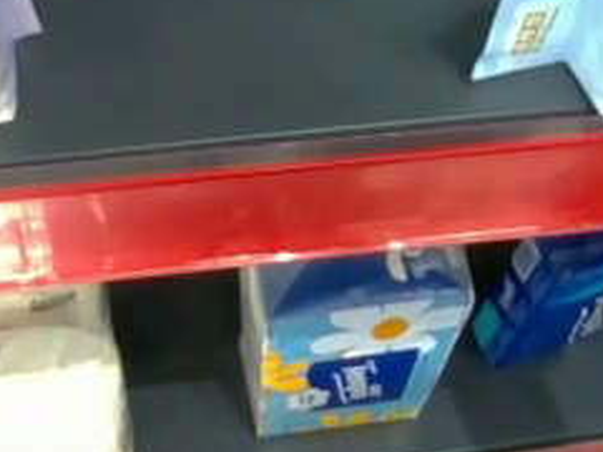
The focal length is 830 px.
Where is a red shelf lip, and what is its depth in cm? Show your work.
Location: (260, 227)
Opposite edges: (228, 169), (237, 264)
Size in the image = √((237 - 228)² + (264 - 169)²) = 95 px
Actual size ≈ 3.6 cm
Depth = focal length · actual size / size in the image = 830 · 3.6 / 95 = 31.5 cm
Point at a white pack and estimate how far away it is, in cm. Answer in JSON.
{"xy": [33, 415], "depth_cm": 54.6}
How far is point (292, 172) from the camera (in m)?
0.294
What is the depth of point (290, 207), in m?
0.300
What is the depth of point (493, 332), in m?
0.696
